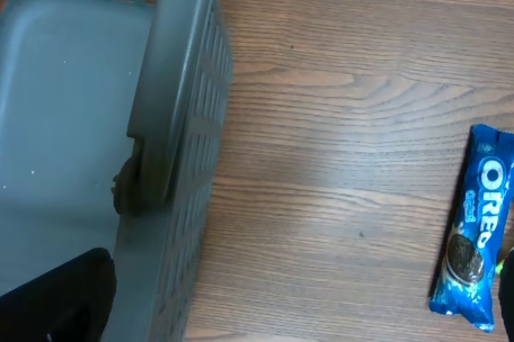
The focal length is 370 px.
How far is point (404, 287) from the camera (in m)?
0.39
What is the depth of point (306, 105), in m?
0.39
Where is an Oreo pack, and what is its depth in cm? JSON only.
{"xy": [502, 151], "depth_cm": 36.4}
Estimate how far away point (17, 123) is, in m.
0.38
